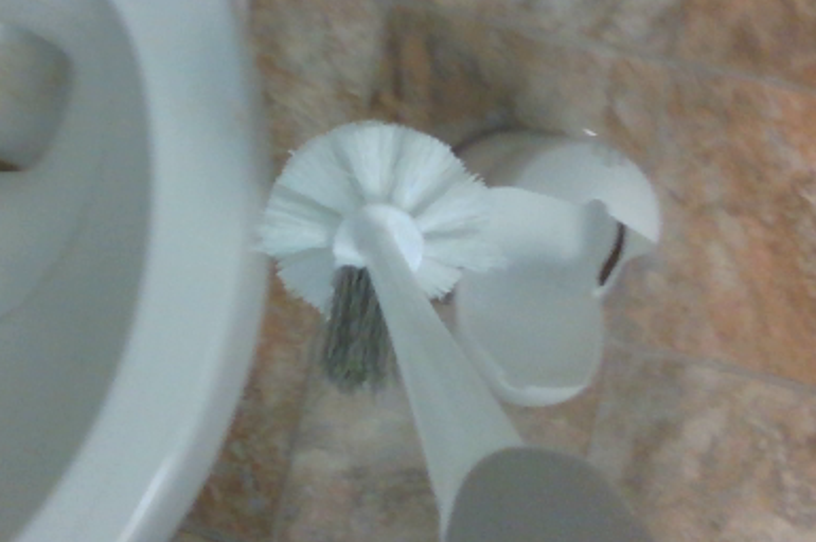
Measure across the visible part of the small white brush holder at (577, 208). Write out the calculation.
Physical span: about 15.3 cm
Edge pixels: (540, 405), (565, 139)
Span in pixels = sqrt((565 - 540)^2 + (405 - 139)^2) = 267 px
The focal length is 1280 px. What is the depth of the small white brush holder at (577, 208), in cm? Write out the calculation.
Distance = focal length * physical span / span in pixels = 1280 * 15.3 / 267 = 73.3 cm
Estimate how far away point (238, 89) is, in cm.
53.7
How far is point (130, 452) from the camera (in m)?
0.523
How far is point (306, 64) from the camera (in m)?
0.899
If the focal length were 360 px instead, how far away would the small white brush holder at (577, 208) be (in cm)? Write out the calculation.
Distance = focal length * physical span / span in pixels = 360 * 15.3 / 267 = 20.6 cm
